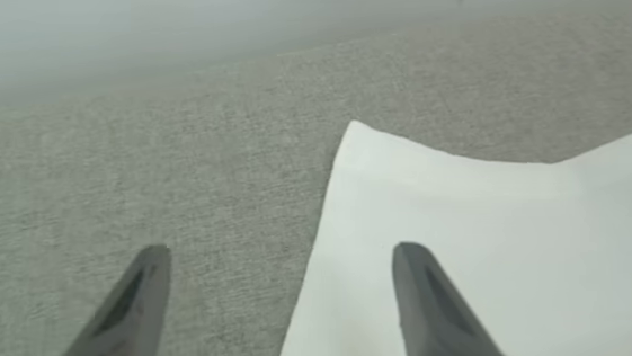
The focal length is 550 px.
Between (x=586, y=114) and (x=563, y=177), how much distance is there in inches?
1.33

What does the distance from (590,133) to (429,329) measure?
14.3cm

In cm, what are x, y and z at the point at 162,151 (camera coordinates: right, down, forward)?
(-5.3, -0.9, 18.7)

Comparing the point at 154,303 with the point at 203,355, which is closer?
the point at 154,303

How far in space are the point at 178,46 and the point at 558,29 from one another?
239 mm

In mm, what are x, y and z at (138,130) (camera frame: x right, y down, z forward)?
(-64, -17, 195)

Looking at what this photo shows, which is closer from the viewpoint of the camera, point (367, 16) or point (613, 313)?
point (613, 313)

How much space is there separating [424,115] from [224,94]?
0.074m

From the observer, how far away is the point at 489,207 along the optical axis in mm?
176

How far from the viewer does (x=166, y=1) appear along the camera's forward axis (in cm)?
34.9

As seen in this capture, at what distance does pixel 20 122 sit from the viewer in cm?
19.9

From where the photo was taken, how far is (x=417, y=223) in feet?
0.561

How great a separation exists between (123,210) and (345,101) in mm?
88

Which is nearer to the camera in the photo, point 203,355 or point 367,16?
point 203,355

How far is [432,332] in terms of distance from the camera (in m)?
0.081

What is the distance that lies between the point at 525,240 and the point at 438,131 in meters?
0.049

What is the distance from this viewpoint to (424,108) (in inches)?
7.99

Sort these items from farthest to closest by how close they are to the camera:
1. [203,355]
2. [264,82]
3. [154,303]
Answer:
1. [264,82]
2. [203,355]
3. [154,303]

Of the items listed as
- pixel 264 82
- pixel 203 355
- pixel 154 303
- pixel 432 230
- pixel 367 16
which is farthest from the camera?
pixel 367 16

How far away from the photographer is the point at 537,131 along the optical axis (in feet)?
0.643

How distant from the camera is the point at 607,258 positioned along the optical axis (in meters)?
0.164

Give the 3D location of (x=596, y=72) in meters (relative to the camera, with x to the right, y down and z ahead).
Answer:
(0.107, -0.040, 0.219)

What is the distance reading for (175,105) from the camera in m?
0.204
